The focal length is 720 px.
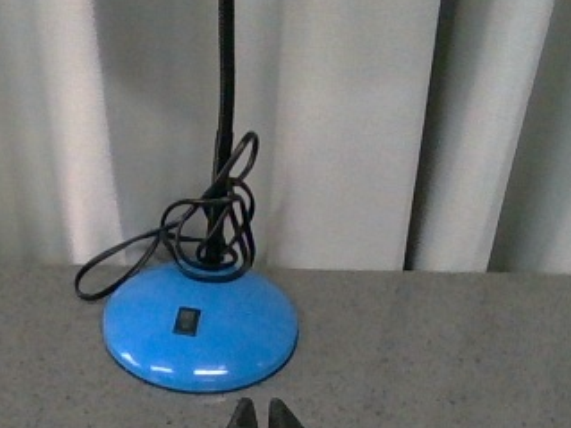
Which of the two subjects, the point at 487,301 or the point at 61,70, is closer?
the point at 61,70

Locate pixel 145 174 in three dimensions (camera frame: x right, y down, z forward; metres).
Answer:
(-0.108, -0.030, 0.547)

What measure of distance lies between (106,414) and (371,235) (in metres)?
0.262

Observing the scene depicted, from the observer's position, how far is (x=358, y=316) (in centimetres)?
54.7

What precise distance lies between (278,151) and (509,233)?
0.222 metres

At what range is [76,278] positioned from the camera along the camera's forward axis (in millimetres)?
529

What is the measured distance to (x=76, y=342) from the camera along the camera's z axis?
19.02 inches

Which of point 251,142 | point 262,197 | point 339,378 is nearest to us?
point 339,378

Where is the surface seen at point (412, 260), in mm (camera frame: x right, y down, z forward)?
(105, 40, 619)

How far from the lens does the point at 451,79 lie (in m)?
0.540

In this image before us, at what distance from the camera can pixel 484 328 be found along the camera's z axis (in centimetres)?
55.0

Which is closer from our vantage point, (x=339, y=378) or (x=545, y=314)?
(x=339, y=378)

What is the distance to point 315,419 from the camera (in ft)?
1.465

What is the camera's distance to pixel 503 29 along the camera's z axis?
1.669 ft

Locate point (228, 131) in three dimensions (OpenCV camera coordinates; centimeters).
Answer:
(-3.9, -5.5, 47.9)

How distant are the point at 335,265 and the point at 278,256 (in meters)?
0.048

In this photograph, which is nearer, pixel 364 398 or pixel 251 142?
pixel 364 398

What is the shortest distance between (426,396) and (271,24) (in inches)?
10.66

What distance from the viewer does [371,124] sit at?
533mm

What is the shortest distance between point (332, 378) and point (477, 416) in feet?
0.306

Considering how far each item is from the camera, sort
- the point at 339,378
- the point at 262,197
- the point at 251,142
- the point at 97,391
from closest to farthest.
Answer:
the point at 97,391, the point at 339,378, the point at 251,142, the point at 262,197

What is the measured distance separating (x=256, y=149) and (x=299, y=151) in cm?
4.1

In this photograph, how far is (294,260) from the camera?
0.599 m
